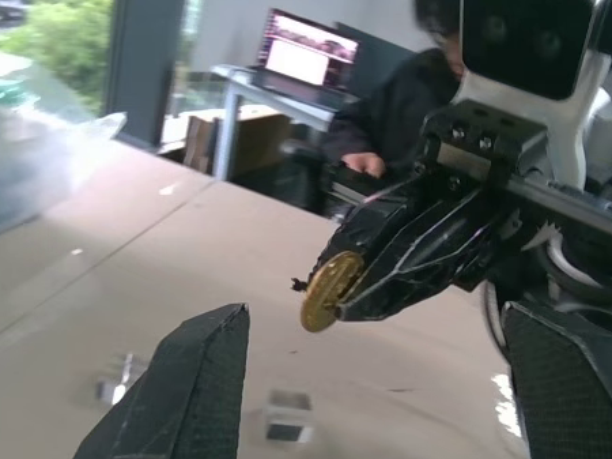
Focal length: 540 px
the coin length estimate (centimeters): 2.5
